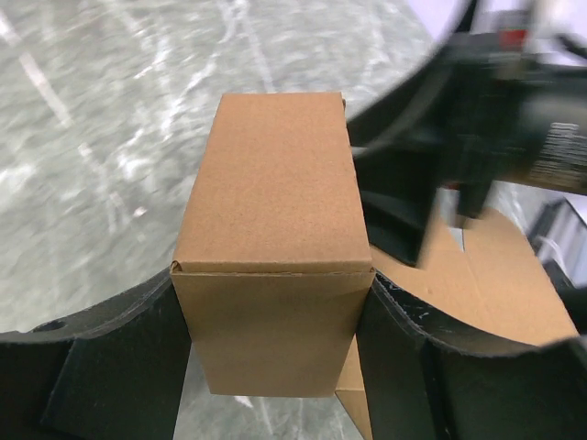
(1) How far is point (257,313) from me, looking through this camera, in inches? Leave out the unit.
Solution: 4.5
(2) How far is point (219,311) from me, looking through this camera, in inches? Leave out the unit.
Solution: 4.5
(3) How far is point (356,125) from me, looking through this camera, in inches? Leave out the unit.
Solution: 9.9
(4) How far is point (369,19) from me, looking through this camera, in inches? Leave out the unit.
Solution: 20.6
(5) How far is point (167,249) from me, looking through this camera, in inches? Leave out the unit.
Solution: 9.7
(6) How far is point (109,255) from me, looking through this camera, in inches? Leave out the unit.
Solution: 8.9
